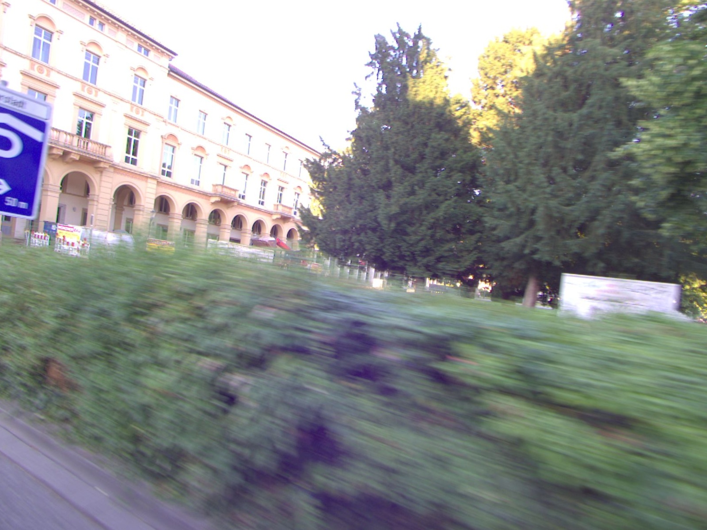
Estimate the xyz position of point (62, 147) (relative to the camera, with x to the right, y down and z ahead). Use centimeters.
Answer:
(-1948, -760, 2861)

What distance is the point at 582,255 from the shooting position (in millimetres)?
14659

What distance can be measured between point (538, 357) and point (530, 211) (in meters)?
14.3

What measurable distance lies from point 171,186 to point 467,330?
40.9 metres

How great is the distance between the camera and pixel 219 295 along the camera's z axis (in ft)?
8.28

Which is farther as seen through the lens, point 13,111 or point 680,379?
point 13,111

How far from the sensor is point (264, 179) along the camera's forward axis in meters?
49.6

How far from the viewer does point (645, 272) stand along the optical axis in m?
17.4

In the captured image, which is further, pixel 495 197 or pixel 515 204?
pixel 495 197

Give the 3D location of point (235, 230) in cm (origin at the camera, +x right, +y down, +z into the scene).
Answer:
(-1394, -392, 5101)

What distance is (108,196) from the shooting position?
32902 millimetres

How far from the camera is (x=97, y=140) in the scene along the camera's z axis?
105 ft

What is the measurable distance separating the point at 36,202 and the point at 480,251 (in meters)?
17.4

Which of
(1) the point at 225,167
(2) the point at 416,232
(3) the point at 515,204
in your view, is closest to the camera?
(3) the point at 515,204

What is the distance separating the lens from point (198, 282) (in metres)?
2.51

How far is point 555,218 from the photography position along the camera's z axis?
47.3 ft

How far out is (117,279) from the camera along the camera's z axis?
314cm

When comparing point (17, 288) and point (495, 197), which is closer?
point (17, 288)

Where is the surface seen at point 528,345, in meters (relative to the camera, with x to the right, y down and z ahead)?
(0.82, 0.36, 2.07)

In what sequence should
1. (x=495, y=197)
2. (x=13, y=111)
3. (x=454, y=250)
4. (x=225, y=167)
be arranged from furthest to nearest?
(x=225, y=167), (x=454, y=250), (x=495, y=197), (x=13, y=111)

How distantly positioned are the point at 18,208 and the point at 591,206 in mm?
14185

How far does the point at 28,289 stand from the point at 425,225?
636 inches

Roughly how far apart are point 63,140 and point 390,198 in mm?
24339
